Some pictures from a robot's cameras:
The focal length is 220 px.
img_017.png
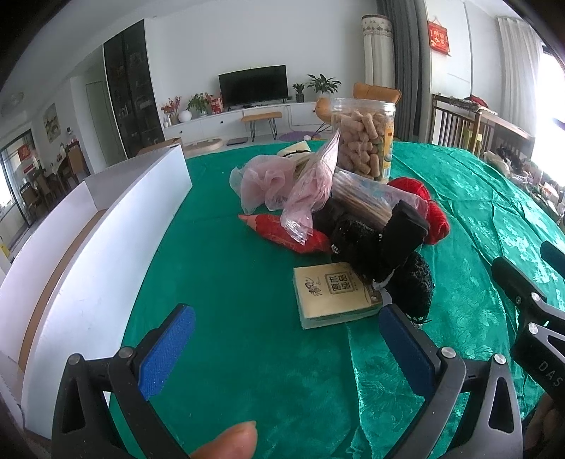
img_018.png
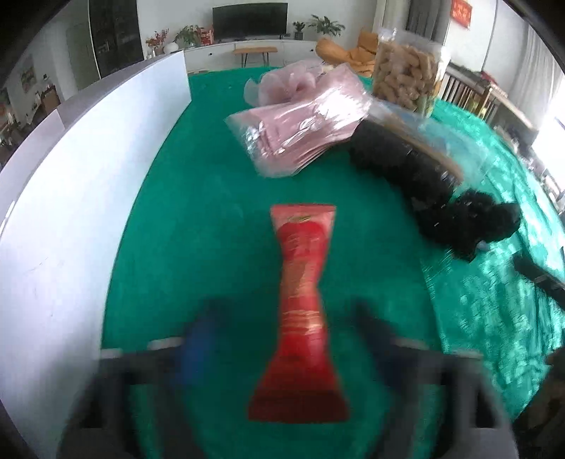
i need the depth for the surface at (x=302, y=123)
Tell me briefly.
Its depth is about 6.2 inches.

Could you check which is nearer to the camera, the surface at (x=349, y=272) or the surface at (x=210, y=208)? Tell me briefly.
The surface at (x=349, y=272) is nearer the lens.

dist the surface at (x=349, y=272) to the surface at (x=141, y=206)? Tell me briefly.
That's roughly 6.6 inches.

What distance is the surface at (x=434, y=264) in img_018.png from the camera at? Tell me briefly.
About 5.3 inches.

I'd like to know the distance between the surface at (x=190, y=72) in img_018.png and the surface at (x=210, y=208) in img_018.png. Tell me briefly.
Straight line: 109.9 inches.

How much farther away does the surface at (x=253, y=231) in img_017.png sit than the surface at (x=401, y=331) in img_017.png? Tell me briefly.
7.8 inches farther.

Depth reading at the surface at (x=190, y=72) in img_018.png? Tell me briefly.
It's about 71.1 inches away.

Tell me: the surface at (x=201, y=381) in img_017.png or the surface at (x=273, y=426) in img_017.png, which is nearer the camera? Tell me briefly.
The surface at (x=273, y=426) in img_017.png, it seems.

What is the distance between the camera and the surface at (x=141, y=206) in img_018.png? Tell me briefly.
Somewhere near 5.9 inches.

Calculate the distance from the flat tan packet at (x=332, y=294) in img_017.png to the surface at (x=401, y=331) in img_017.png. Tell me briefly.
Best guess: 2.7 inches.

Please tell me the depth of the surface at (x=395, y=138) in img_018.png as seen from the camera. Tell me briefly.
That's 5.7 inches.

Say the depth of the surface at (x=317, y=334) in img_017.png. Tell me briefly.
Close to 6.7 inches.

